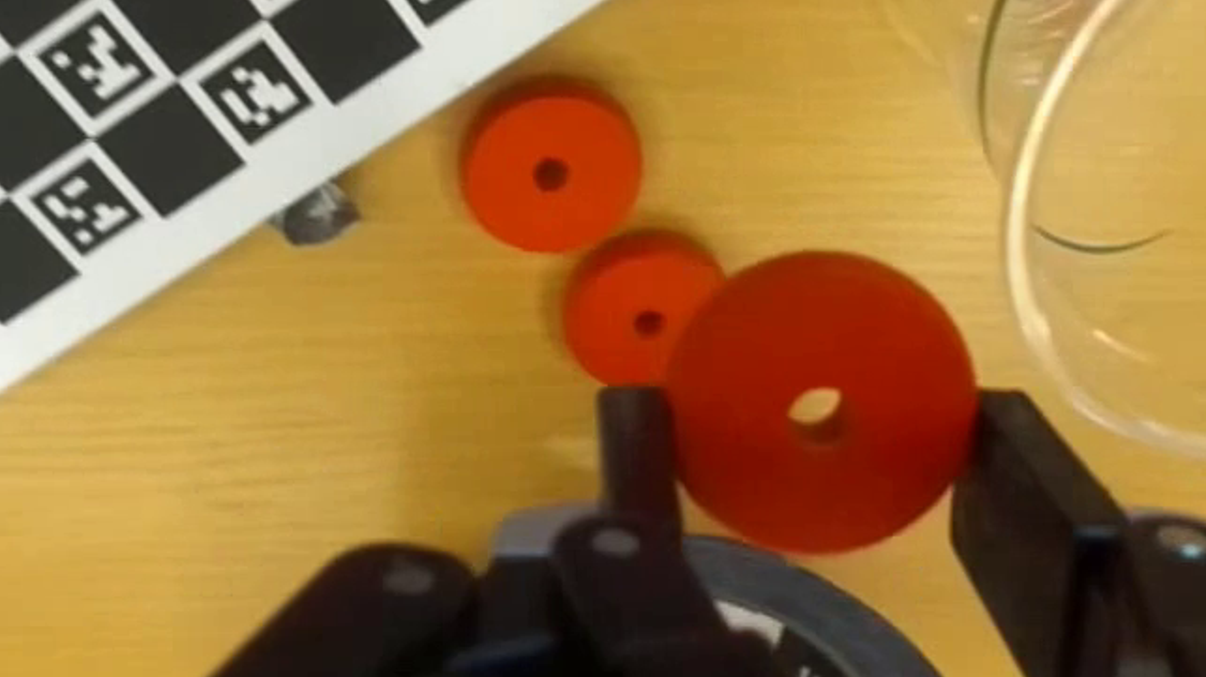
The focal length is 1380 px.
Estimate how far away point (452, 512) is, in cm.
33.0
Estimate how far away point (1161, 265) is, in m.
0.316
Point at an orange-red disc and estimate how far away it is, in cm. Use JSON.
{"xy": [816, 325], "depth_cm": 16.4}
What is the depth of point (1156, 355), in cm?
32.5
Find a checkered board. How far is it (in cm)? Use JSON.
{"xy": [100, 68], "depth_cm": 24.6}
